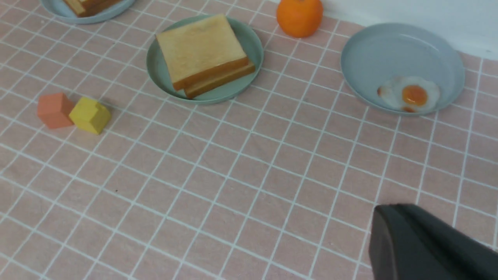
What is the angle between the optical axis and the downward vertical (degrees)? 31
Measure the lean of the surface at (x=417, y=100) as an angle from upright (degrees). 82
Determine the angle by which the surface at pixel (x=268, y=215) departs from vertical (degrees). 90
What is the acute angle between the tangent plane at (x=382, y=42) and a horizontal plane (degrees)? 6
